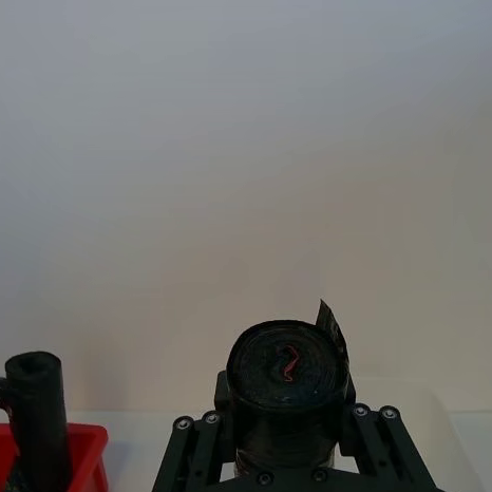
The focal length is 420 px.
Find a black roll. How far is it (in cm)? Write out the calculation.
Pixel: (288, 364)
Edge pixels: (230, 394), (347, 382)
Span in pixels = sqrt((347 - 230)^2 + (394 - 382)^2) = 118 px
Actual span ≈ 3.9 cm
Distance = focal length * actual span / span in pixels = 420 * 3.9 / 118 = 13.9 cm
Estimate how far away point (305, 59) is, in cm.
33.7
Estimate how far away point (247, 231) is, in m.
0.405
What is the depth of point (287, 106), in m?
0.352
